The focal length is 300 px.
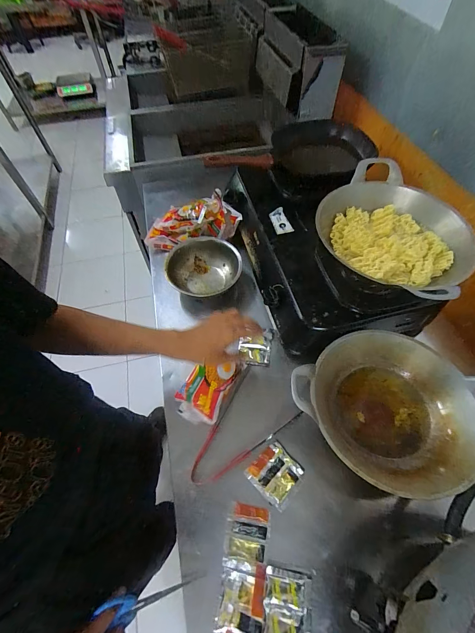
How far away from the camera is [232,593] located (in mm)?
438

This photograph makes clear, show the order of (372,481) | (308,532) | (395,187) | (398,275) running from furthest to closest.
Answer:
1. (395,187)
2. (398,275)
3. (308,532)
4. (372,481)

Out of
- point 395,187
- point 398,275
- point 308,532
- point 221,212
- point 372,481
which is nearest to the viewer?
point 372,481

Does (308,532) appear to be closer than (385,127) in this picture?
Yes

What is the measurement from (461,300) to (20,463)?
0.89 meters

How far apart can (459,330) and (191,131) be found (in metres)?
1.35

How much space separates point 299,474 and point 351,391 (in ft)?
0.60

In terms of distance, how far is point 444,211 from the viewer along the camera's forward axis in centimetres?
58.4

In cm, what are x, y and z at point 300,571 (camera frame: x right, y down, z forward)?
(9.5, 38.9, 45.1)

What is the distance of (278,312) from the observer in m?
0.64

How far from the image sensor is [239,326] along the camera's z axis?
0.51 m

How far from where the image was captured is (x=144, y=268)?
92.17 inches

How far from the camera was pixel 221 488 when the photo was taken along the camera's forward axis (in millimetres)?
509

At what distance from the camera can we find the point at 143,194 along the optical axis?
1050mm

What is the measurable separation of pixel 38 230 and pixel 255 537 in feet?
9.01

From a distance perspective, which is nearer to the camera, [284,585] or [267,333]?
[284,585]

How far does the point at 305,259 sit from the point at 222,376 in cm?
30.3

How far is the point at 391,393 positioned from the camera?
0.57 metres

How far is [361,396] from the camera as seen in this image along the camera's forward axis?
0.57 meters

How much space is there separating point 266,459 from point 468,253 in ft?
1.64

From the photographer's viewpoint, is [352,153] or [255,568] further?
[352,153]

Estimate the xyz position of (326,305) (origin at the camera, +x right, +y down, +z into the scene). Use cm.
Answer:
(17.5, -2.1, 58.0)

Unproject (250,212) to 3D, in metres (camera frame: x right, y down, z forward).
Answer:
(0.034, -0.275, 0.783)
